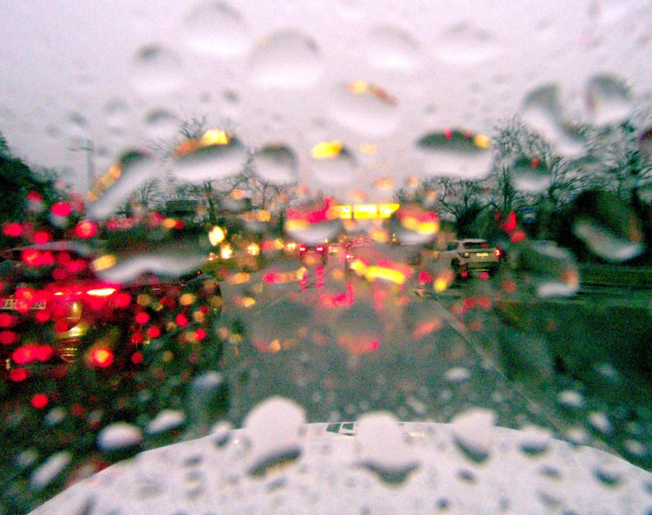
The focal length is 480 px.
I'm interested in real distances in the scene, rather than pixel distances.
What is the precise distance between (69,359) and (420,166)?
69838mm

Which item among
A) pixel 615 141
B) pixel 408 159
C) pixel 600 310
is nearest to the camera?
pixel 600 310

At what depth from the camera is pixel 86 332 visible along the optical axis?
4.72m

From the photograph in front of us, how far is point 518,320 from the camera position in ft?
27.6

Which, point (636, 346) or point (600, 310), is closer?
point (636, 346)

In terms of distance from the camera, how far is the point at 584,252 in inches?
1000

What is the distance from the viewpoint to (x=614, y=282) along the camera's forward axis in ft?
47.8

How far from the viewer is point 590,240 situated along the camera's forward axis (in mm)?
27305

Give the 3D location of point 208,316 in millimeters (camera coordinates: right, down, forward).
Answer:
(-1953, 974, 8290)

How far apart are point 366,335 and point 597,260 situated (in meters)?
50.6

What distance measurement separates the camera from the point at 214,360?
6780 millimetres

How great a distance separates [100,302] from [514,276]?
16952 millimetres

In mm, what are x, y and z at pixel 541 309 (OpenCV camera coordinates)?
(4521, 1069, 9646)

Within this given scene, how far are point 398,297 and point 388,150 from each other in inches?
871

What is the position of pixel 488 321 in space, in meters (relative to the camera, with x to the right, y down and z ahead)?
(3.11, 1.19, 8.86)

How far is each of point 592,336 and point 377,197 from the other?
66.2 m

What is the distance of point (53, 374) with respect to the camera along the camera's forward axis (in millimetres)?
4500

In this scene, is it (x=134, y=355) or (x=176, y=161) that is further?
(x=176, y=161)

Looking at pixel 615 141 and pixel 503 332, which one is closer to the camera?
pixel 503 332

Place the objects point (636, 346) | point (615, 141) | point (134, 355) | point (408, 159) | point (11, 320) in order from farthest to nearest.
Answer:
point (408, 159) > point (615, 141) > point (636, 346) > point (134, 355) > point (11, 320)

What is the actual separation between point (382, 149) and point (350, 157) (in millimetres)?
5066

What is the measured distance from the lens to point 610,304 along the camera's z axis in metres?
9.99

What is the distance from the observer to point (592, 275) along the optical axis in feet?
53.1
